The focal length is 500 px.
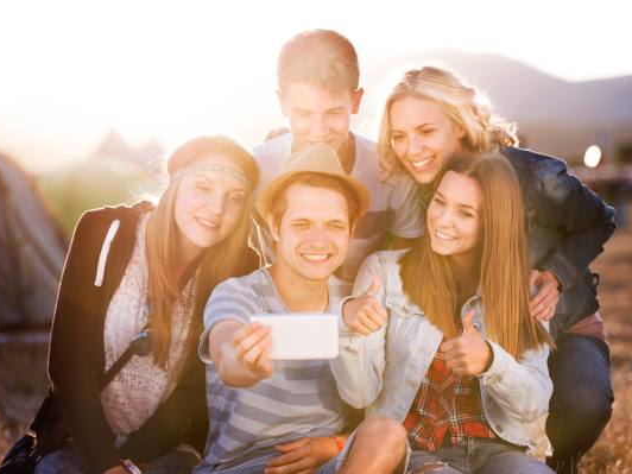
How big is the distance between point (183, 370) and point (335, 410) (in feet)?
3.02

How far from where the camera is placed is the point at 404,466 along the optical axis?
6.75 ft

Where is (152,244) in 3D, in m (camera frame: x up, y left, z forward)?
(-0.04, 0.89, 2.74)

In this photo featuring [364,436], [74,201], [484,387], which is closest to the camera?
[364,436]

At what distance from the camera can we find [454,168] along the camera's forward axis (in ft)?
9.10

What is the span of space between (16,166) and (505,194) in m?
5.68

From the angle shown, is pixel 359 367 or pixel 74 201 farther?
pixel 74 201

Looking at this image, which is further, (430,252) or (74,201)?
(74,201)

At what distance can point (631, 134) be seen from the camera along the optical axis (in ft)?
253

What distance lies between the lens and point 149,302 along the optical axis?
8.94ft

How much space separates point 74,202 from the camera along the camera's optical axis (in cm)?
629

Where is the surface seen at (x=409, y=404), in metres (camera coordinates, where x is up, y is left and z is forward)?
(-0.86, -0.48, 2.55)

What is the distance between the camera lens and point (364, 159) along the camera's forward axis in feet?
11.4

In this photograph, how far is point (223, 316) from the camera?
216 centimetres

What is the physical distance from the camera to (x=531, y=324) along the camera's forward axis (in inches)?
104

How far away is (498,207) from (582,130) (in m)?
85.1

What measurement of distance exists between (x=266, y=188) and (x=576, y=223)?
1.95 metres

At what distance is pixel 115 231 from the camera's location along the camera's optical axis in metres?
2.73

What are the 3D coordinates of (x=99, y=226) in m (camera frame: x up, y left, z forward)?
(0.06, 1.18, 2.74)

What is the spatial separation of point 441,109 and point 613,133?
87.9 meters

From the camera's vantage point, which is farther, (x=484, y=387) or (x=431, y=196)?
(x=431, y=196)

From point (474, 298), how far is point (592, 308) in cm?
104

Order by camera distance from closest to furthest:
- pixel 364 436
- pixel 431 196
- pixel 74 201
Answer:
pixel 364 436
pixel 431 196
pixel 74 201
